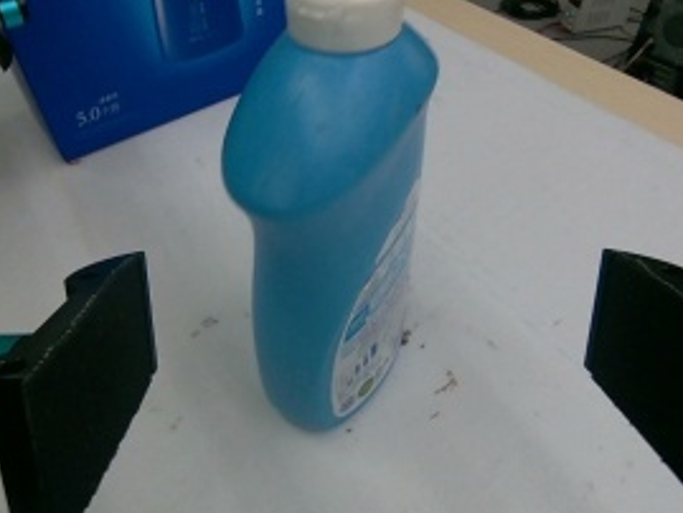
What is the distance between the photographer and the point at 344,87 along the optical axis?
5.90 inches

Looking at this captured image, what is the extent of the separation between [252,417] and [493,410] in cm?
11.5

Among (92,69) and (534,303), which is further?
(92,69)

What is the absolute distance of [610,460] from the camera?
0.823 ft

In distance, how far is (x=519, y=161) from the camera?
39.3 cm

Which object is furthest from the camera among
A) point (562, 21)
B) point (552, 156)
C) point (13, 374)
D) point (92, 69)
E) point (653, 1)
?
point (562, 21)

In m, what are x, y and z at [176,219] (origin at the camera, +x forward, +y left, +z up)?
(0.355, 0.108, 0.024)

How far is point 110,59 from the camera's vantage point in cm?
36.9

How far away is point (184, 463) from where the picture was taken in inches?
9.77

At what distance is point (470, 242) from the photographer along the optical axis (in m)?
0.34

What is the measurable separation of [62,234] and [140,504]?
7.42 inches

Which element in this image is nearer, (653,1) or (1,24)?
(1,24)

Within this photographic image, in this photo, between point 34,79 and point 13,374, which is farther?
point 34,79

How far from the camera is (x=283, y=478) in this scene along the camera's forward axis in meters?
0.24

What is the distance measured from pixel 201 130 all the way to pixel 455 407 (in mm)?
280

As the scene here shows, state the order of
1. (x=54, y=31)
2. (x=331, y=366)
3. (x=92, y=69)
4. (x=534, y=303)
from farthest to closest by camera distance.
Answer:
(x=92, y=69), (x=54, y=31), (x=534, y=303), (x=331, y=366)

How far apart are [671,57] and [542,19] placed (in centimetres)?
64.4

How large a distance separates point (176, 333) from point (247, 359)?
4.3 centimetres

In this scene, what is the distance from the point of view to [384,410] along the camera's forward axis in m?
0.27

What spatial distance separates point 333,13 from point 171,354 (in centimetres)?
20.4

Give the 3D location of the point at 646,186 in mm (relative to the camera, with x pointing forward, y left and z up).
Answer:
(374, -201, 46)

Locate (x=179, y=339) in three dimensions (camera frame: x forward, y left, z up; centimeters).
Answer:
(29.3, 8.8, -4.4)

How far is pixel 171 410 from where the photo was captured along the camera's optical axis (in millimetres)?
266
